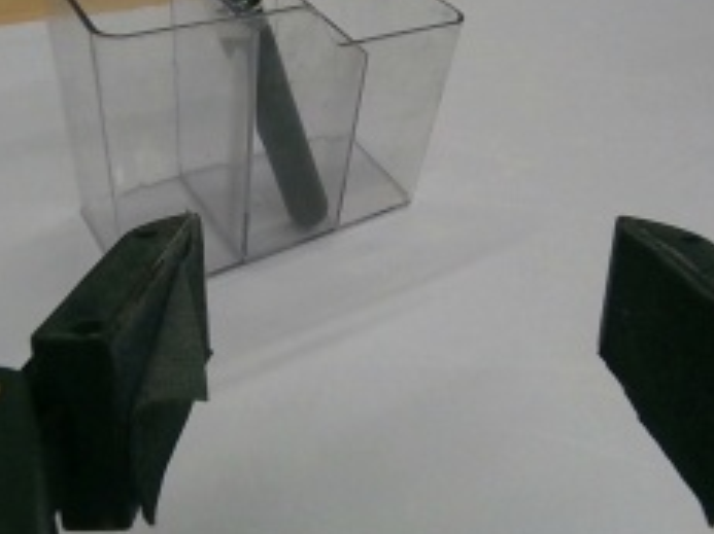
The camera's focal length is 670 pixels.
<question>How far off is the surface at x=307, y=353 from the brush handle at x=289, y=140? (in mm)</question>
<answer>72</answer>
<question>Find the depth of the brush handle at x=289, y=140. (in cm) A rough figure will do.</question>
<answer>22</answer>
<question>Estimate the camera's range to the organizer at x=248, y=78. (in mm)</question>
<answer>191</answer>
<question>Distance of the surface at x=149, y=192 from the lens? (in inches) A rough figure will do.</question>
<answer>8</answer>
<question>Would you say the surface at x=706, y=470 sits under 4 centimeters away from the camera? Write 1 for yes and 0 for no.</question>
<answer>0</answer>
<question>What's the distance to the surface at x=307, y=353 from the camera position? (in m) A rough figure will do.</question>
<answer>0.23</answer>
